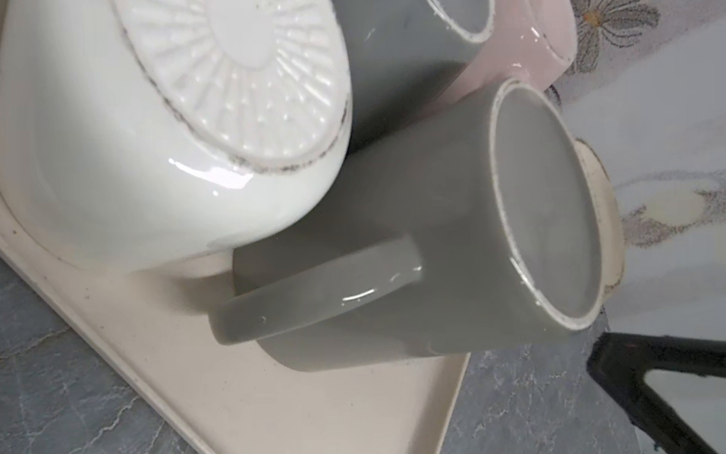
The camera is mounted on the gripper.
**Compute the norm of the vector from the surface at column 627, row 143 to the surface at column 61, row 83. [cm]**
61.8cm

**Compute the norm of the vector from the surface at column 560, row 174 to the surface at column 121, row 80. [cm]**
13.4cm

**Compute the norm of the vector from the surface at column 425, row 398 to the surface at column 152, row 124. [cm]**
23.5cm

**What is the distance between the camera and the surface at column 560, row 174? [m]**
0.178m

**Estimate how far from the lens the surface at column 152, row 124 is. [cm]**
9.9cm

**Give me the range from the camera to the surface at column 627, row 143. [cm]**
62.0cm

